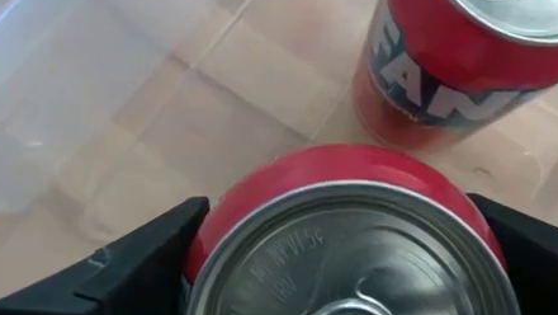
Q: Which has more distance from the camera: point (183, 3) or the red aluminium soda can seen at (345, 264)?
(a) point (183, 3)
(b) the red aluminium soda can seen at (345, 264)
A: a
Q: What's the range from the camera to point (195, 31)?
(a) 23.6 cm
(b) 49.3 cm
A: a
Q: Does point (304, 64) lie beyond 40 cm of the camera?
(a) No
(b) Yes
A: a
Q: How far off is the red aluminium soda can seen at (345, 264) from point (192, 140)?
(a) 9.7 cm
(b) 5.9 cm
(c) 16.2 cm
A: c
